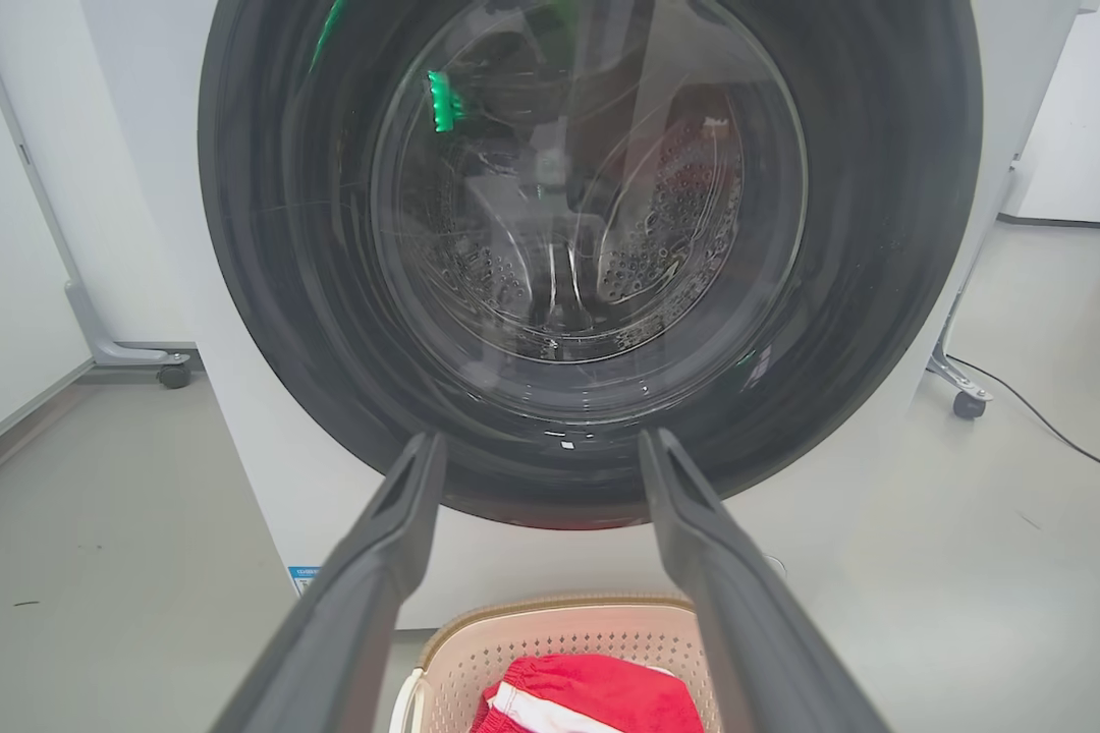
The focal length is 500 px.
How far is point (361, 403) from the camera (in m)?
0.343
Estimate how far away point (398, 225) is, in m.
0.334
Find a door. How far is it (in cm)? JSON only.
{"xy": [288, 255], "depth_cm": 29.5}
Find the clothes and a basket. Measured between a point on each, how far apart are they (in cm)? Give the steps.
Clothes: pixel (595, 691), depth ≈ 37.8 cm
Basket: pixel (553, 620), depth ≈ 41.5 cm
Gap in the image plane ≈ 4.7 cm
Depth gap = 41.5 − 37.8 = 3.7 cm
Total distance = √(gap in the image plane² + depth gap²) = √(4.7² + 3.7²) = 6.0 cm
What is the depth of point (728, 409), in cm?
35.4
